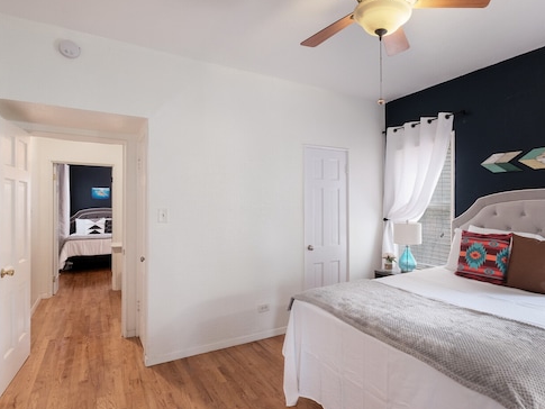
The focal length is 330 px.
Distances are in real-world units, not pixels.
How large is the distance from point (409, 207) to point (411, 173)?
401mm

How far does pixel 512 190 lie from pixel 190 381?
3.24m

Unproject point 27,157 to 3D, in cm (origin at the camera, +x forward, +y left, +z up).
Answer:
(321, 221, 42)

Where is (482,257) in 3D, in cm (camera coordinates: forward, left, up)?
(250, -168, -43)

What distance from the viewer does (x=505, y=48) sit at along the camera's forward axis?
2.72 meters

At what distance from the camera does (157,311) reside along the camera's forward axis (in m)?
2.95

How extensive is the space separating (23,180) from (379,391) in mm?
3288

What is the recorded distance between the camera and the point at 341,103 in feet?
12.9

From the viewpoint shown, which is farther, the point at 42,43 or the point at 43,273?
the point at 43,273

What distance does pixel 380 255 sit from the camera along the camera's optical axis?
4166mm

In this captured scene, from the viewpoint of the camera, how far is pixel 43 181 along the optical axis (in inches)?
202

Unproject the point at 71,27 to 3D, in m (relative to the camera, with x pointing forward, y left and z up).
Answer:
(2.68, 1.50, 1.33)

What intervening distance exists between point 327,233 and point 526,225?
1919 millimetres

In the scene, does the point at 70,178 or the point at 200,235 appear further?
the point at 70,178

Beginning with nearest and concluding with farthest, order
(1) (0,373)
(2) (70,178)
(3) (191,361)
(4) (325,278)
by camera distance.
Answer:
(1) (0,373) → (3) (191,361) → (4) (325,278) → (2) (70,178)

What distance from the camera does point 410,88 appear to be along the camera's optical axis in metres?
3.70

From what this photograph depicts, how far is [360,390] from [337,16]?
7.89 feet

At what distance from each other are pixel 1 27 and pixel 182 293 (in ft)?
7.83

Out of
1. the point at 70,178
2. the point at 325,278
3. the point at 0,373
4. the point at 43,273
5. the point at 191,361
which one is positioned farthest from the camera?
the point at 70,178

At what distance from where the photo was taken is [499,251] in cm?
242

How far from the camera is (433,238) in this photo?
371cm

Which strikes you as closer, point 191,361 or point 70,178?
point 191,361

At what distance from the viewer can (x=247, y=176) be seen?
3.38m
